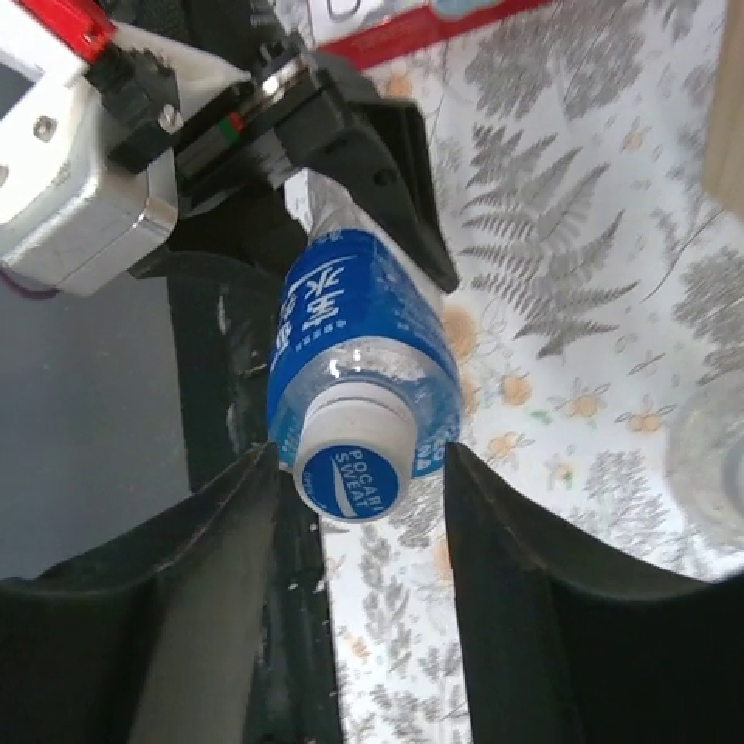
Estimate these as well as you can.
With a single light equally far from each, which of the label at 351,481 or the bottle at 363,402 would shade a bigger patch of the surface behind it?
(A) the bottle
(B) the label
A
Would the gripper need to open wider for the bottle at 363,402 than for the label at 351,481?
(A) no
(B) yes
B
